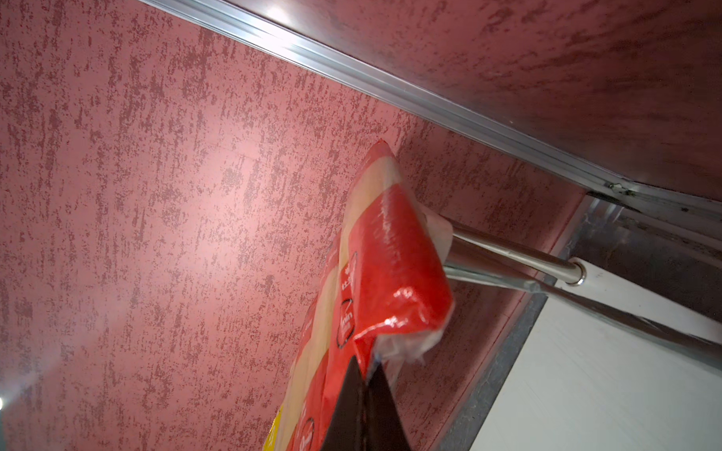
Point (61, 17) appears at a camera distance of 0.36 m.
Along the camera's viewing axis, point (568, 215) is 0.47 m out.
In camera coordinates, point (220, 425) has a depth of 0.62 m.
The estimated depth of point (627, 106) from the camera is 0.17 m.
In this image, the depth of point (587, 72) is roughly 0.15 m.
Of point (482, 4) and point (299, 84), the lower depth value goes to point (482, 4).
